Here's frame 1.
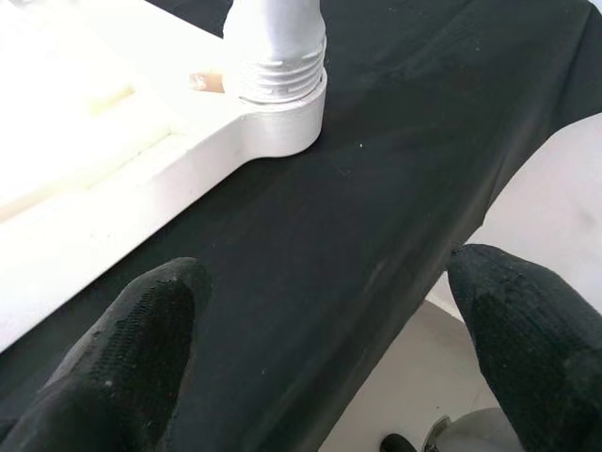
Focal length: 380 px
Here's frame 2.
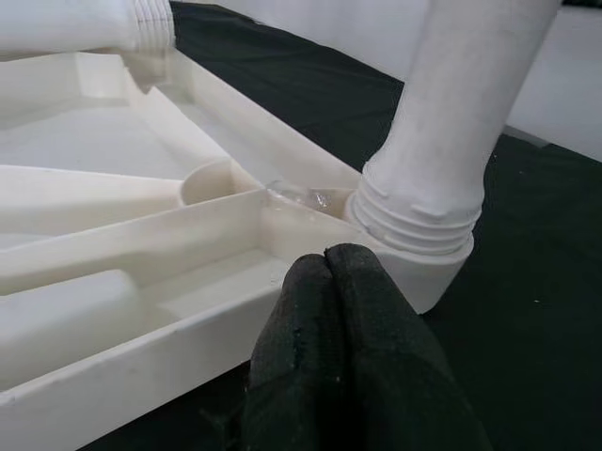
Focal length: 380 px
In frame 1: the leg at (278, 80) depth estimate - 8.7 in
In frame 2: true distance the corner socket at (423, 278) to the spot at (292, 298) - 4.2 in
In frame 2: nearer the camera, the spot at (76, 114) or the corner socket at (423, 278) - the corner socket at (423, 278)
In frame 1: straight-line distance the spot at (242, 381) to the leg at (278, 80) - 6.5 in
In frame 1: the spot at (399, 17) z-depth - 15.1 in
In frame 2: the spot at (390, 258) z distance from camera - 6.2 in
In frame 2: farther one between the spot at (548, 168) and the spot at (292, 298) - the spot at (548, 168)
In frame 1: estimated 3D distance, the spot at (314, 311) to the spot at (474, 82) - 9.8 in
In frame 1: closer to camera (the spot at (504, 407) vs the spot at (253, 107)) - the spot at (504, 407)
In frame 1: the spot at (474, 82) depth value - 12.9 in
